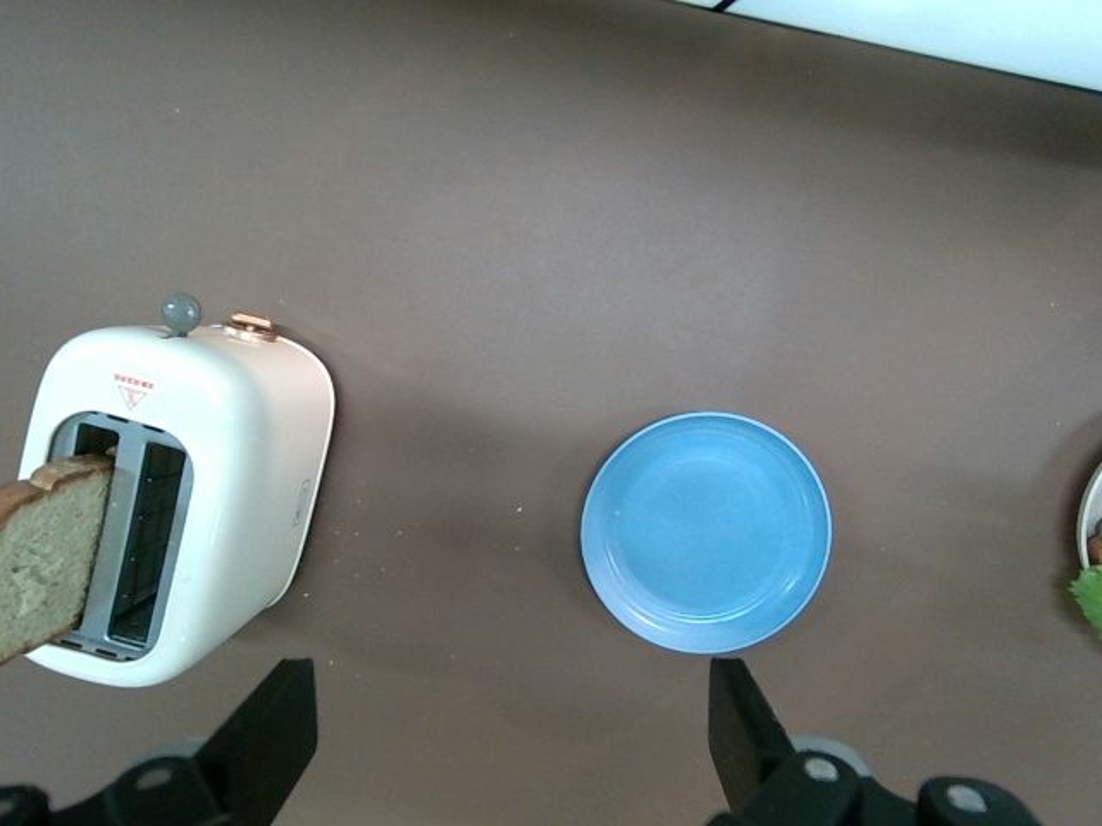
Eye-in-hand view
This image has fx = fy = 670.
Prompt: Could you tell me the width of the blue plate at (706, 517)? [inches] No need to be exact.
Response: 8 inches

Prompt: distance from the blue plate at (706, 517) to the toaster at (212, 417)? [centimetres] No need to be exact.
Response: 37 centimetres

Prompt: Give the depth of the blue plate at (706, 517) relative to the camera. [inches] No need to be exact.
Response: 22 inches

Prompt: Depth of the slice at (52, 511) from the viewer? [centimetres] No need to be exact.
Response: 36 centimetres

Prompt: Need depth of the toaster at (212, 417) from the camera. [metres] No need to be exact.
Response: 0.39 metres

